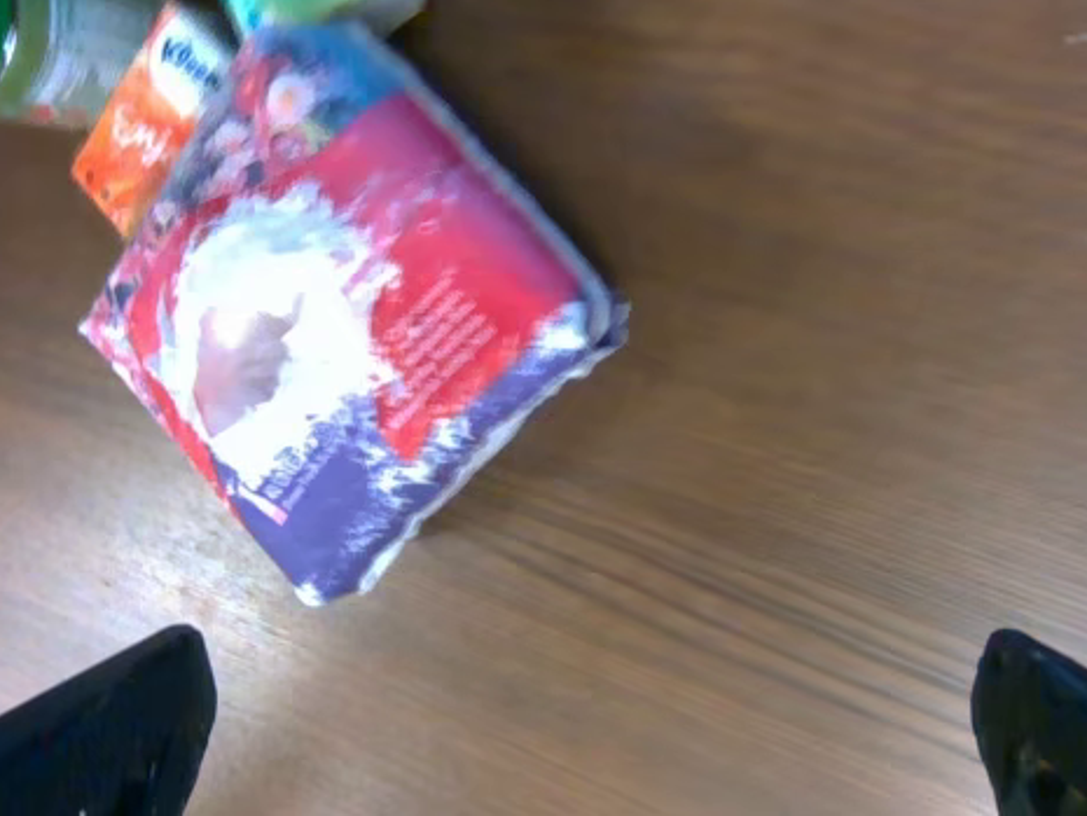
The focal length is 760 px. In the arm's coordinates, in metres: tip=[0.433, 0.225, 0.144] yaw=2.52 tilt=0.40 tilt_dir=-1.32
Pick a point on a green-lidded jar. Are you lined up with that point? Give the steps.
Green-lidded jar: at (12, 45)
Going straight down, the gripper lands at: (737, 426)
Gap right in the picture ≈ -0.205 m
Gap up in the picture ≈ 0.111 m
Picture right, in the arm's axes = (cos(yaw), sin(yaw)) = (cos(2.52), sin(2.52)) = (-0.813, 0.582)
Picture up, in the arm's axes = (-sin(yaw), cos(yaw)) = (-0.582, -0.813)
Move = gap right × picture right + gap up × picture up = -0.205 × (-0.813, 0.582) + 0.111 × (-0.582, -0.813) = (0.102, -0.210) m
Target = tip + move = (0.433, 0.225) + (0.102, -0.210) = (0.535, 0.015) m
Distance to move = √(0.102² + (-0.210)²) = 0.233 m
Lined up (within 0.02 m)? 0.233 ≥ 0.02, so no
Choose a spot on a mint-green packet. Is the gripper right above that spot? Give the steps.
Mint-green packet: at (386, 10)
Going straight down, the gripper lands at: (737, 426)
Gap right in the picture ≈ -0.106 m
Gap up in the picture ≈ 0.124 m
Picture right, in the arm's axes = (cos(yaw), sin(yaw)) = (cos(2.52), sin(2.52)) = (-0.813, 0.582)
Picture up, in the arm's axes = (-sin(yaw), cos(yaw)) = (-0.582, -0.813)
Move = gap right × picture right + gap up × picture up = -0.106 × (-0.813, 0.582) + 0.124 × (-0.582, -0.813) = (0.014, -0.163) m
Target = tip + move = (0.433, 0.225) + (0.014, -0.163) = (0.447, 0.062) m
Distance to move = √(0.014² + (-0.163)²) = 0.164 m
Lined up (within 0.02 m)? 0.164 ≥ 0.02, so no
